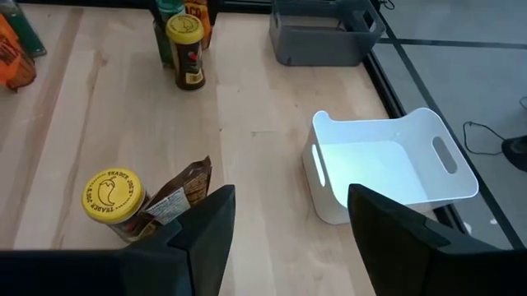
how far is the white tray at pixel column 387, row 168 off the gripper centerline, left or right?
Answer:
Right by 7.0 in
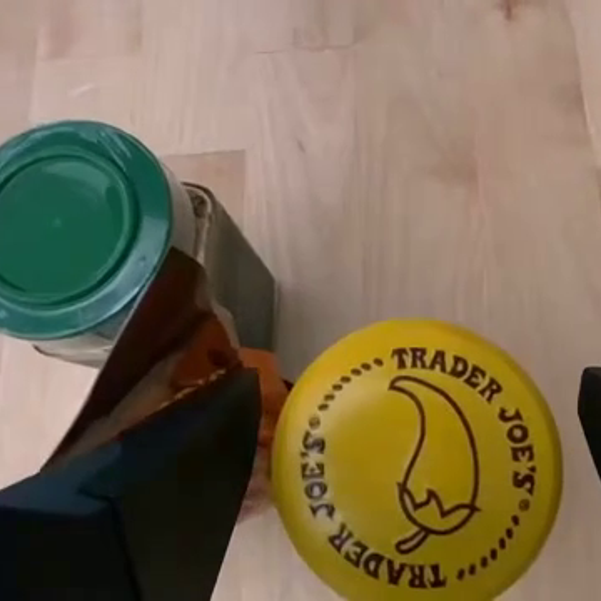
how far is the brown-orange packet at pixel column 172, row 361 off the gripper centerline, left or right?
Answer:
Left by 1.8 in
